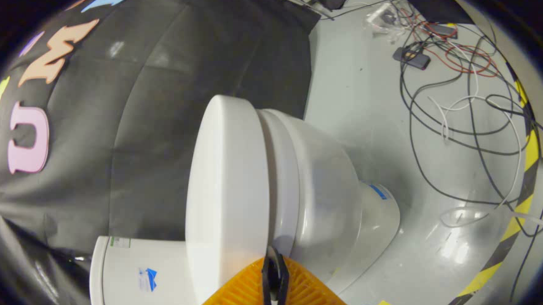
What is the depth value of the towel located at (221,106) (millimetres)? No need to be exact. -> not in the image
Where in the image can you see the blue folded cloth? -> not in frame
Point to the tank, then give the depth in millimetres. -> (140,285), 275 millimeters
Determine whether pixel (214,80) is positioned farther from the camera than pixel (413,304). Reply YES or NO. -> YES
